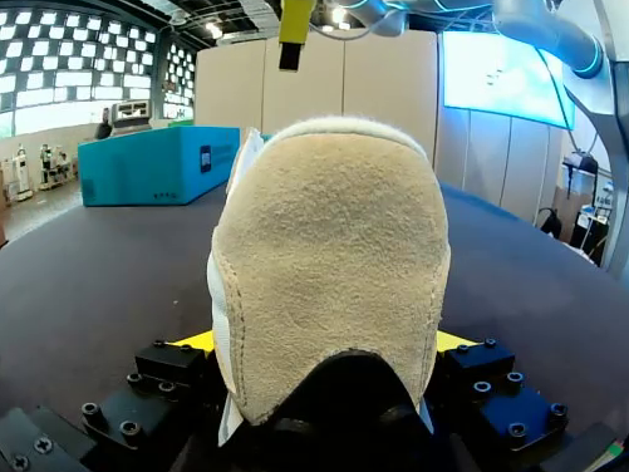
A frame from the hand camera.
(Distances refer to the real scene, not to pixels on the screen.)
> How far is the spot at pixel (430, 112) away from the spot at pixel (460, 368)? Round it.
Estimated: 2.29 metres.
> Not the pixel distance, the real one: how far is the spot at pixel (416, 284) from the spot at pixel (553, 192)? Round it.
approx 3.10 metres
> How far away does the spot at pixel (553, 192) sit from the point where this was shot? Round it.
It's roughly 1.90 metres from the lens.
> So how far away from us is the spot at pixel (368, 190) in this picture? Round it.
Its depth is about 0.06 metres.
